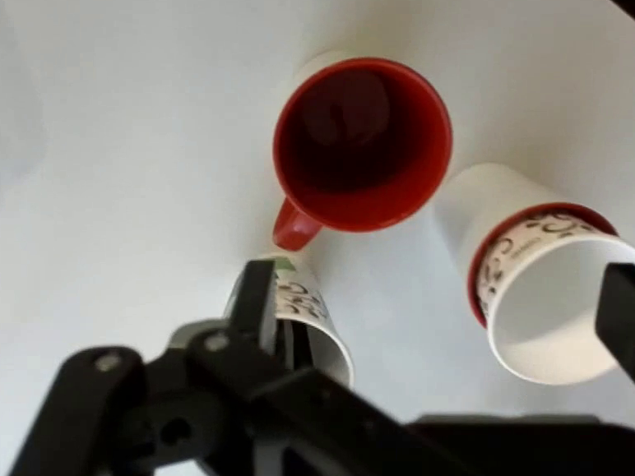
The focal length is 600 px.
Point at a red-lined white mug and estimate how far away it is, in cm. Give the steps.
Location: (534, 245)
Edge pixels: (492, 349), (567, 199)
Size in pixels = √((567 − 492)² + (349 − 199)²) = 168 px
Physical size ≈ 8.7 cm
Depth = focal length × physical size ÷ size in pixels = 600 × 8.7 ÷ 168 = 31.1 cm
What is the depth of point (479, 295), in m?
0.32
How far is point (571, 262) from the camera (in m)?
0.32
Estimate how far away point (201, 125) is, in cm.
39.4
